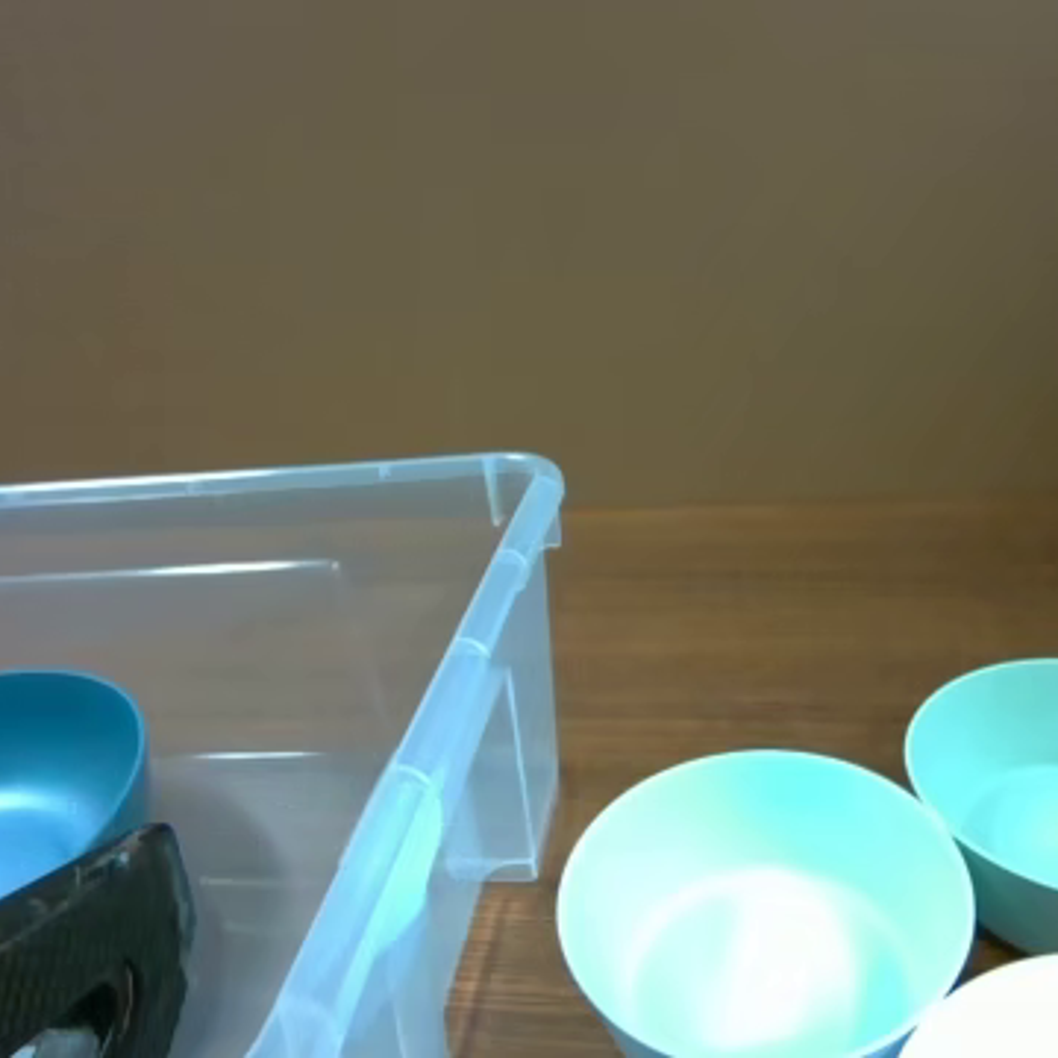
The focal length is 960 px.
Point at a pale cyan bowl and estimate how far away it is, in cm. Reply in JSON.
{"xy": [768, 891], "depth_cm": 32.7}
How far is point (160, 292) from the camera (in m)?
0.60
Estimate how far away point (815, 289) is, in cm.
57.0
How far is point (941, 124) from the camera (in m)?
0.53
